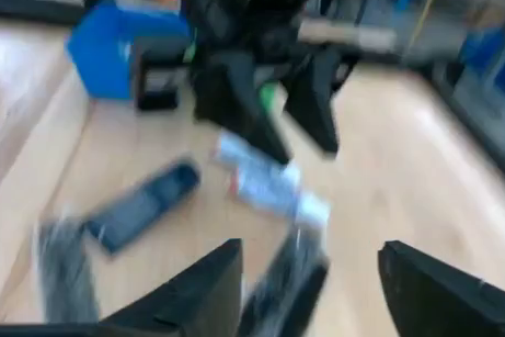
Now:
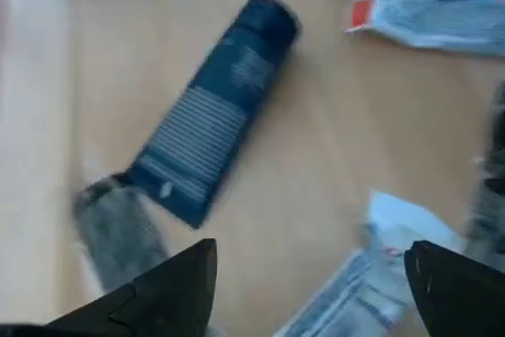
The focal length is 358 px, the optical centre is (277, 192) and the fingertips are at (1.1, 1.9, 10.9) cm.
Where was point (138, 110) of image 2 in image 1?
[100, 190]
